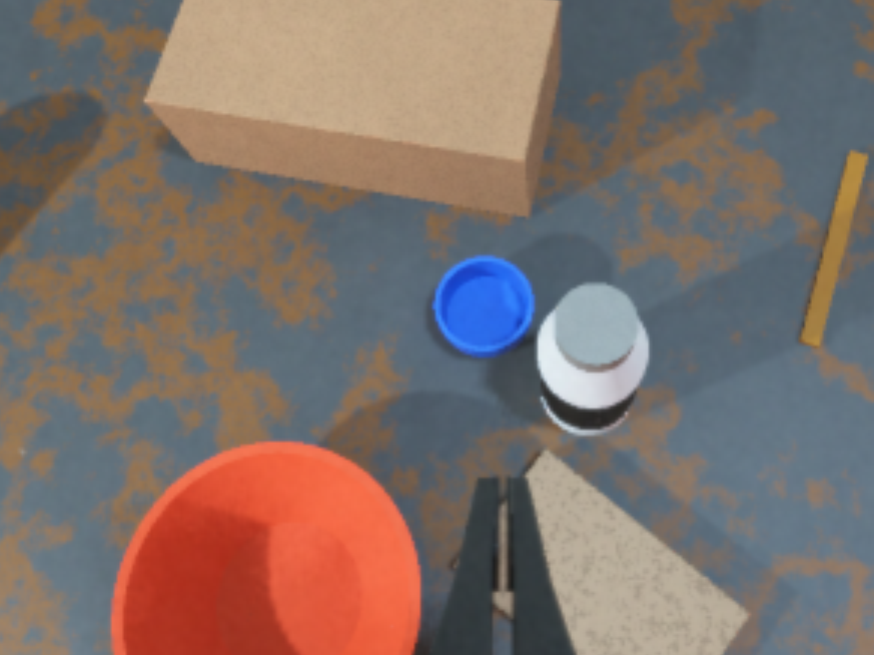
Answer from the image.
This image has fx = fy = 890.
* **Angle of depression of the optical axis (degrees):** 72
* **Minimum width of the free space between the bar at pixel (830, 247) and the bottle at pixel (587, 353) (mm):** 81
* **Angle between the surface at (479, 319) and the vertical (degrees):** 90
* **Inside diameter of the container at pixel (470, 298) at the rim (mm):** 42
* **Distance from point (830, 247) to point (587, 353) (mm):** 182
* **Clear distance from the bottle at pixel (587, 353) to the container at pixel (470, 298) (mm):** 15
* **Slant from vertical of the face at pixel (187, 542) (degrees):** 38
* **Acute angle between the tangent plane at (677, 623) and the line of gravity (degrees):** 90
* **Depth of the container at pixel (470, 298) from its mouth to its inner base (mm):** 18
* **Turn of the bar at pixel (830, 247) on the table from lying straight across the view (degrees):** 69
